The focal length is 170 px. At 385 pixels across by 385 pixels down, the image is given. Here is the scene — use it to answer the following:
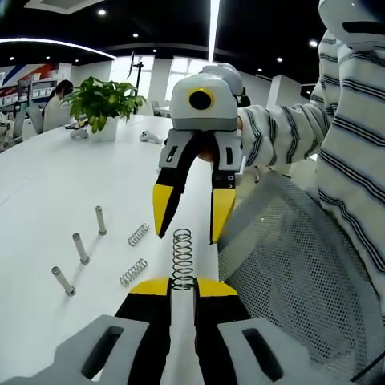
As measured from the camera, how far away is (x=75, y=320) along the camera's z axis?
13.0cm

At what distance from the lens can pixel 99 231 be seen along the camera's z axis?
10.69 inches

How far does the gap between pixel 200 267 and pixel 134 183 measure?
295mm

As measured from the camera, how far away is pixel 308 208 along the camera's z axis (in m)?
0.21

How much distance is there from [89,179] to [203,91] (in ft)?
1.36

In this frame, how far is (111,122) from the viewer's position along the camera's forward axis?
69.3cm

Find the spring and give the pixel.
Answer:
(182, 257)

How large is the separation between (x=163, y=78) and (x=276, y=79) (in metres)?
3.52

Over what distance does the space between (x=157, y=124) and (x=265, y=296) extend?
1440mm

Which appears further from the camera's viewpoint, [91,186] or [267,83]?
[267,83]

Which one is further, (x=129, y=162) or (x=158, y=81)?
(x=158, y=81)

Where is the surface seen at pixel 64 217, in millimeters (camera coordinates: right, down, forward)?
(-268, 50, 276)

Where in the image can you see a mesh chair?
[296, 265]

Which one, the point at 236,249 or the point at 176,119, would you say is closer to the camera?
the point at 176,119

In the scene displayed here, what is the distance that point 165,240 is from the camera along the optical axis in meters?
0.30

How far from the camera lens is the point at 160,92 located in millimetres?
4828

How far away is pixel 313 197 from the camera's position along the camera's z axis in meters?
0.21

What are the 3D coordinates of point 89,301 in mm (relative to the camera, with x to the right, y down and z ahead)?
(-139, 146, 163)

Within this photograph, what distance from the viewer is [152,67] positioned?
4400mm
